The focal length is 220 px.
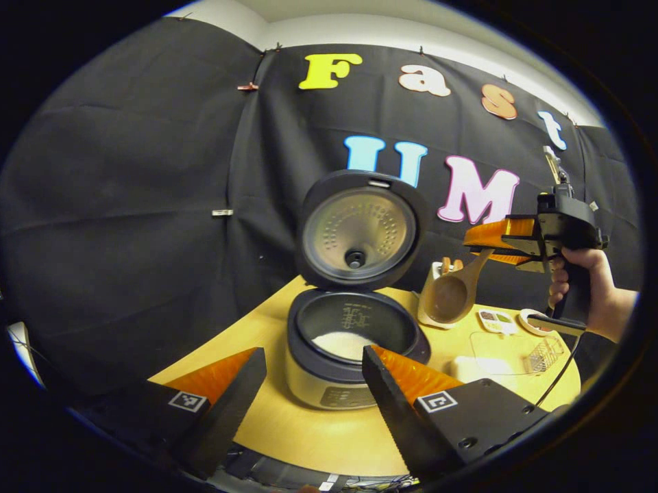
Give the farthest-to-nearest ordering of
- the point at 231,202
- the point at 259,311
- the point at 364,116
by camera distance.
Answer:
the point at 231,202
the point at 364,116
the point at 259,311

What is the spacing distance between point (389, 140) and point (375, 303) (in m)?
0.74

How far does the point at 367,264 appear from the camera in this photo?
1.421 ft

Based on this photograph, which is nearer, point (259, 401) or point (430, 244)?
point (259, 401)

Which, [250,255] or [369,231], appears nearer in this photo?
[369,231]

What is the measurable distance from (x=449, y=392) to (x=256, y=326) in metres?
0.52

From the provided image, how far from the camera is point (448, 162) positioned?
751 millimetres

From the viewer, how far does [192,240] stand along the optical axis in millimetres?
773

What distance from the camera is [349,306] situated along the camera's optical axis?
45.0 centimetres

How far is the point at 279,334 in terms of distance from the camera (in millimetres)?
489

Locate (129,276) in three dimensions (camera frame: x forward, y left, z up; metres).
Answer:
(0.503, 0.674, -0.114)

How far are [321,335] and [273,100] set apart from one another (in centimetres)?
110.5

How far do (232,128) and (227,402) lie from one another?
1092 mm

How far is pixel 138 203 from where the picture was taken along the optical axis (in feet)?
1.65

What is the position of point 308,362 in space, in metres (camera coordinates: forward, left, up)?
(0.253, 0.026, -0.175)

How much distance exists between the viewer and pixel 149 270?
23.03 inches

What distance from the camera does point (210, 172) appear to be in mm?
775
